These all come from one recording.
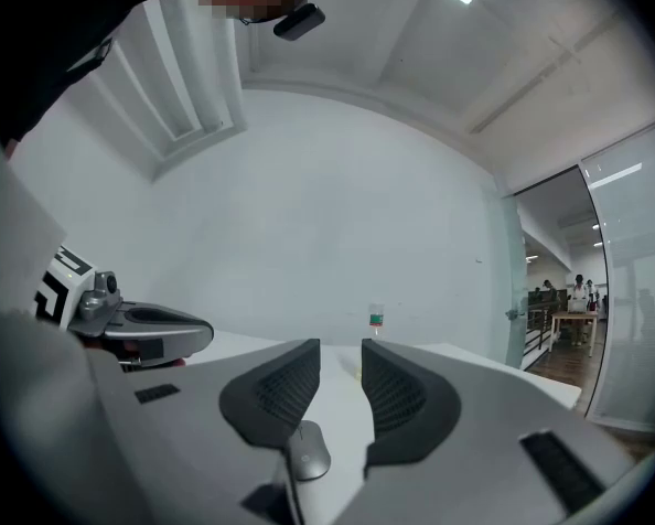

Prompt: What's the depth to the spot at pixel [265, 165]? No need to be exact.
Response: Roughly 78 cm from the viewpoint.

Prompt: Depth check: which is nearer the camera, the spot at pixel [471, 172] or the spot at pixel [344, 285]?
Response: The spot at pixel [344, 285] is closer.

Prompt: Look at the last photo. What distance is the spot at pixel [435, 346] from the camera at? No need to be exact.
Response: Its depth is about 60 cm.

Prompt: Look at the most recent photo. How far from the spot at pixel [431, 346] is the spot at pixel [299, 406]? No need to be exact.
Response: I get 77 cm.

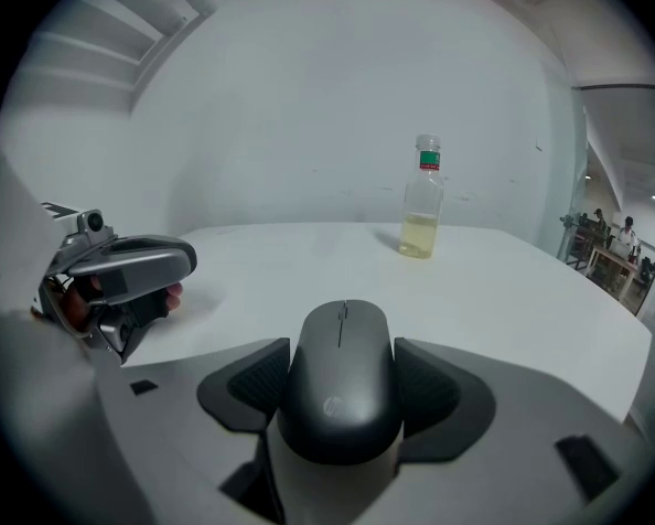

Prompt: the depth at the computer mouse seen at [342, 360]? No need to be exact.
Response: Roughly 8 cm from the viewpoint.

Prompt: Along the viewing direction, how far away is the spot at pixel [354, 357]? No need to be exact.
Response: Depth: 8 cm.

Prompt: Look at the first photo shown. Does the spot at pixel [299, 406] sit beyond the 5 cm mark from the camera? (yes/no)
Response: Yes

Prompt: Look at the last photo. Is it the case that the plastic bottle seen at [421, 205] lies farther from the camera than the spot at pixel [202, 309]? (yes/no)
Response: Yes

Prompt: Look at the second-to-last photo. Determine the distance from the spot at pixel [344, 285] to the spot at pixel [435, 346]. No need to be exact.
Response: Around 50 cm.

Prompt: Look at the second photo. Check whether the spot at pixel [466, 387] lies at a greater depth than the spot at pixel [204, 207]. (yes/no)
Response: No

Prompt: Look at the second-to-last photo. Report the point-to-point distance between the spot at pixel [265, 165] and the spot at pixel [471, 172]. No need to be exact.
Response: roughly 165 cm

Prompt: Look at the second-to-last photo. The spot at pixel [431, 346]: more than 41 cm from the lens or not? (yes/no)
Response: Yes

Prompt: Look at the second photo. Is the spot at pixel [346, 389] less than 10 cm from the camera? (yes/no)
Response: Yes

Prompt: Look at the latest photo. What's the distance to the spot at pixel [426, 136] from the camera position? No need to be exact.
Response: Looks like 19 cm.

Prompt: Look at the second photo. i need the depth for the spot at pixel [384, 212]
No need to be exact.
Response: Its depth is about 63 cm.

